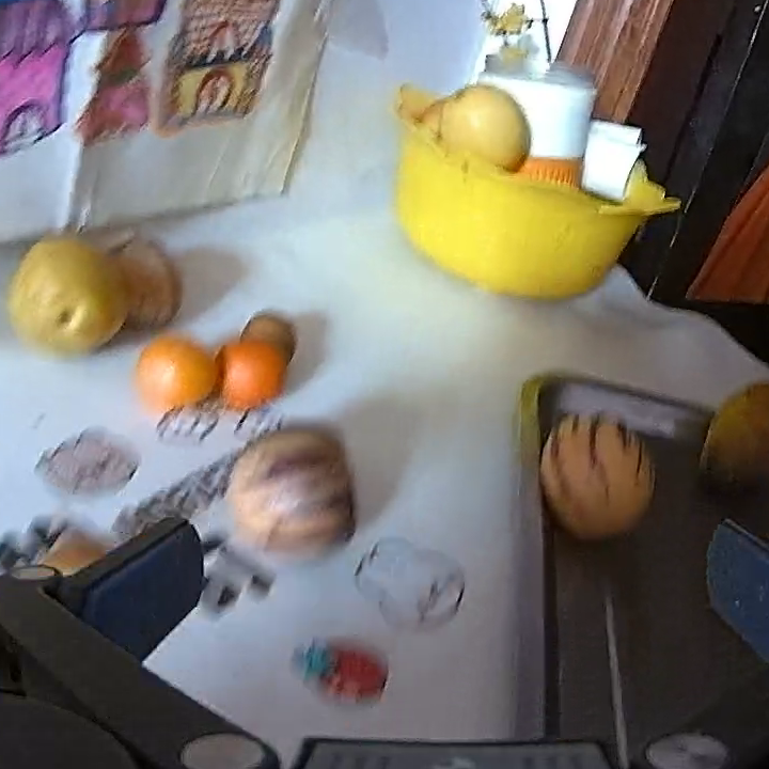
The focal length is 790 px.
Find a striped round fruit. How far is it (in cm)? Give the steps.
Position in the image: (595, 477)
Edge pixels: (597, 416), (597, 540)
Apparent span = 540 - 416 = 124 px
Real span: about 5.5 cm
Distance from the camera = focal length * real span / apparent span = 790 * 5.5 / 124 = 35.0 cm
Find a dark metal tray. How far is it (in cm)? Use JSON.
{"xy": [673, 620], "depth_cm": 31.3}
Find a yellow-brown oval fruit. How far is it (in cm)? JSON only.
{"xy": [753, 429], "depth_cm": 40.4}
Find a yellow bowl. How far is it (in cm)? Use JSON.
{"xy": [526, 226], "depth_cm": 50.2}
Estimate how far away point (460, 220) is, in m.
0.52
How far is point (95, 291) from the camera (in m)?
0.32
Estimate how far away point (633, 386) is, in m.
0.50
